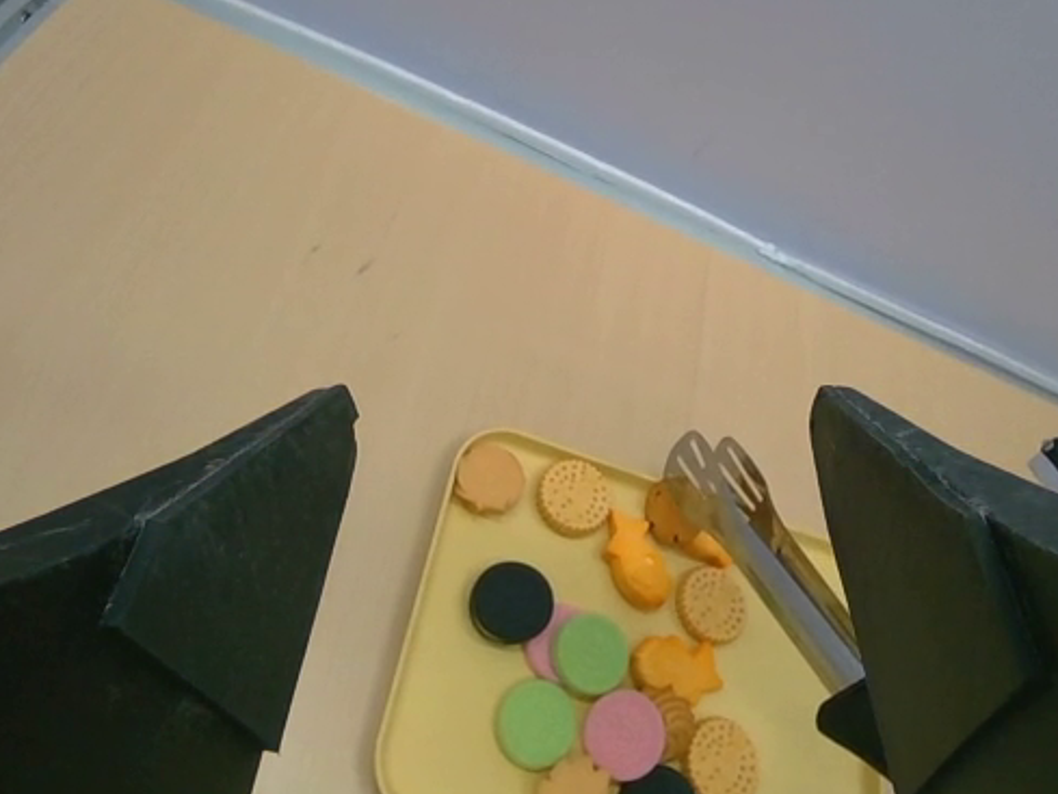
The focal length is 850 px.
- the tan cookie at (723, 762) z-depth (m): 0.479
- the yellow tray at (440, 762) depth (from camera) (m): 0.427
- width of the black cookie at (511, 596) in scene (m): 0.047
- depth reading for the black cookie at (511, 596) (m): 0.474
